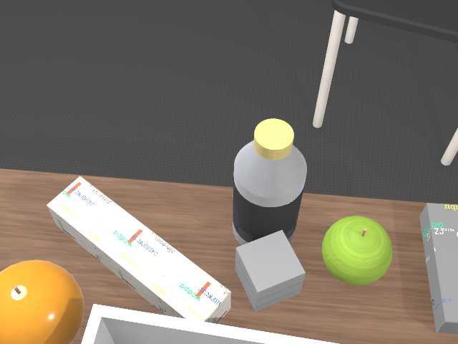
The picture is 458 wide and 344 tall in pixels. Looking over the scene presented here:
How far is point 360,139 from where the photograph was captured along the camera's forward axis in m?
1.713

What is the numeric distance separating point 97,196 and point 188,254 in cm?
9.9

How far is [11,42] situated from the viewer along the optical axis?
1.931 metres

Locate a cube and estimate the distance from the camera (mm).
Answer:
[269, 270], 487 mm

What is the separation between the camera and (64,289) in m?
0.456

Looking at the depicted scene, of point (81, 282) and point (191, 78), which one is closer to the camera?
point (81, 282)

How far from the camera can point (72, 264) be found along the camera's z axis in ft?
1.762

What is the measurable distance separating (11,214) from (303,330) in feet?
0.977

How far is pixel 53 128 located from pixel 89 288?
128.9 cm

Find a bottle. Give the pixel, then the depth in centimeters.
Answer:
(268, 183), 45.7 centimeters

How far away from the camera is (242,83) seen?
1834mm

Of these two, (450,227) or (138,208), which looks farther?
(138,208)

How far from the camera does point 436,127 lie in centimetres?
173.9

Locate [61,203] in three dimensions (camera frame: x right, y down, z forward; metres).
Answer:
(-0.151, 0.029, 0.528)

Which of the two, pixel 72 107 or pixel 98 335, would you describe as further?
pixel 72 107

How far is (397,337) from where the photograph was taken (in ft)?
1.641

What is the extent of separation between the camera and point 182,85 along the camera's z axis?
1828 millimetres

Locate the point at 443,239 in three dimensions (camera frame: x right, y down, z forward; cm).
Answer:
(19.2, 6.0, 52.3)
